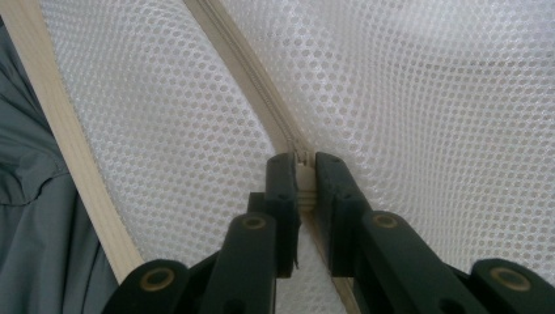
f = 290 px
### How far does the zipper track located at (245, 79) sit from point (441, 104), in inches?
About 4.2 in.

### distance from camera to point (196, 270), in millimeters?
It's roughly 60 mm from the lens.

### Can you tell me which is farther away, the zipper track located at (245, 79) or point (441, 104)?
Point (441, 104), it's more distant.

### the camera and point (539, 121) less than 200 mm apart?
yes

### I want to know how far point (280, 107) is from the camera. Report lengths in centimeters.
Looks like 9.8 cm.

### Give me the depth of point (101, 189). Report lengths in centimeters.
Somewhere near 16.3 cm.

